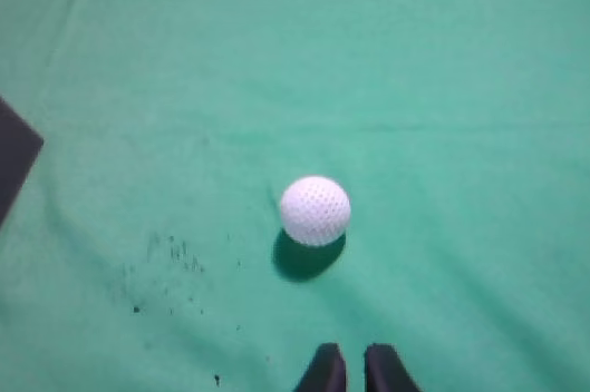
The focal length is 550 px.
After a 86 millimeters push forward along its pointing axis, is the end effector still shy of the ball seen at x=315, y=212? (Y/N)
Y
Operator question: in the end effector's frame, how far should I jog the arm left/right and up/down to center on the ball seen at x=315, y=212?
In the gripper frame, pointing the fingers straight at the ball seen at x=315, y=212 calls for a shift of 15 millimeters to the left and 41 millimeters down.
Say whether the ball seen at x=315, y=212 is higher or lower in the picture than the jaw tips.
The ball seen at x=315, y=212 is higher in the picture.
